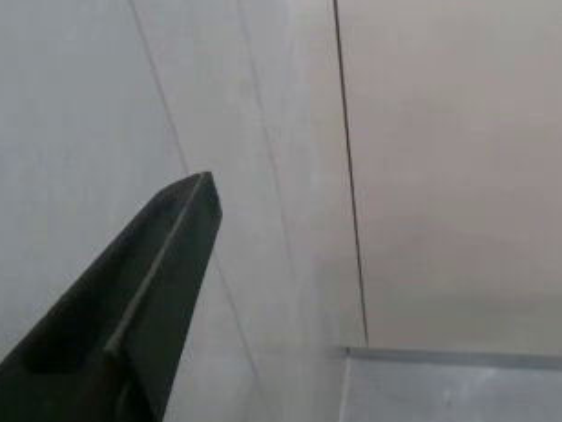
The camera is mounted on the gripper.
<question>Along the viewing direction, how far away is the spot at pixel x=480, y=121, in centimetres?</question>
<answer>approx. 43.7 cm</answer>
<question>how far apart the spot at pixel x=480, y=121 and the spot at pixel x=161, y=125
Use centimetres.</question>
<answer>approx. 27.9 cm</answer>
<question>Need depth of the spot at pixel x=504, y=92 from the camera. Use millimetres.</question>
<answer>approx. 416 mm</answer>
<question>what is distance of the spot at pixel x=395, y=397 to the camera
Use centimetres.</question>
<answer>approx. 74.7 cm</answer>
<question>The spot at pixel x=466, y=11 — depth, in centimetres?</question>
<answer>approx. 37.7 cm</answer>
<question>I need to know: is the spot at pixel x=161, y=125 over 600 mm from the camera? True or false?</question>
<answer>false</answer>
